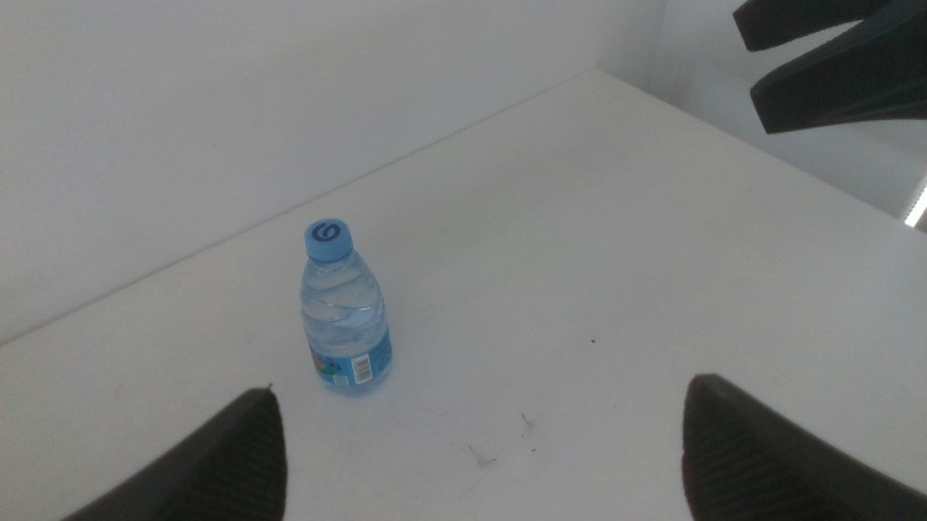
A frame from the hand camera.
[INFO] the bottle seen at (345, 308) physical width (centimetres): 6
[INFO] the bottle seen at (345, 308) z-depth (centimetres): 48
